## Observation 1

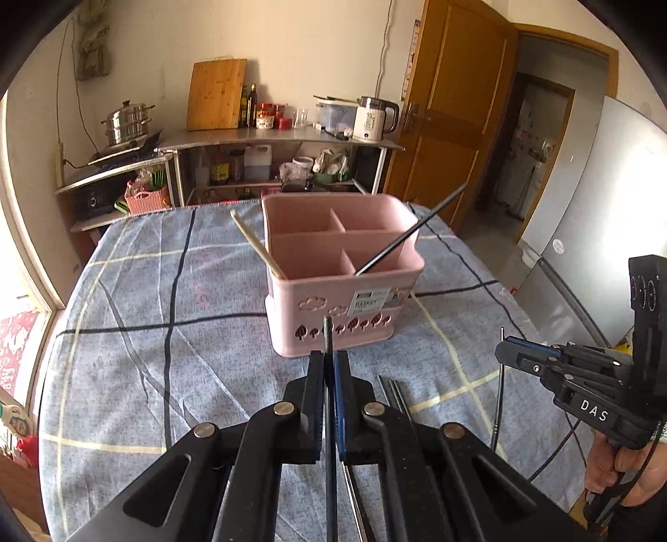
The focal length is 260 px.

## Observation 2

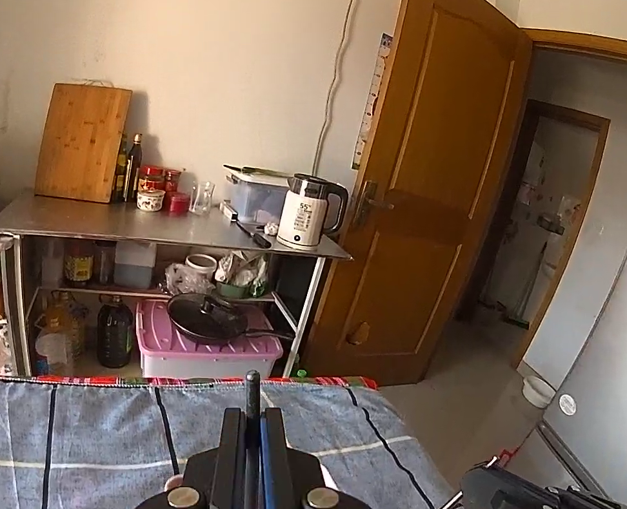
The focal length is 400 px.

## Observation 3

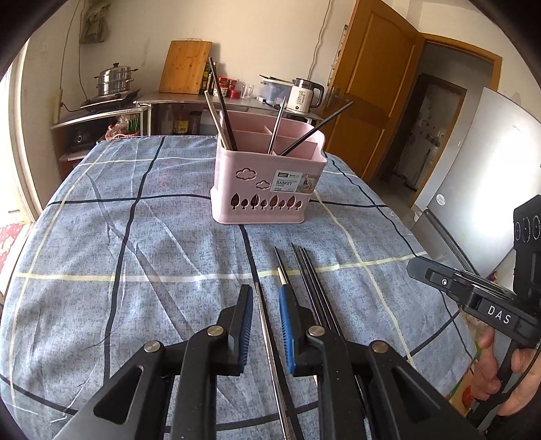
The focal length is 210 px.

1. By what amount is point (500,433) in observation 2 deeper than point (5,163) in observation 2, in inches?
28.5 in
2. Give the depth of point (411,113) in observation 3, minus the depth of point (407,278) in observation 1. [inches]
75.5 in
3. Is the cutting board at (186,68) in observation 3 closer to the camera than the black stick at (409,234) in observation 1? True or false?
False
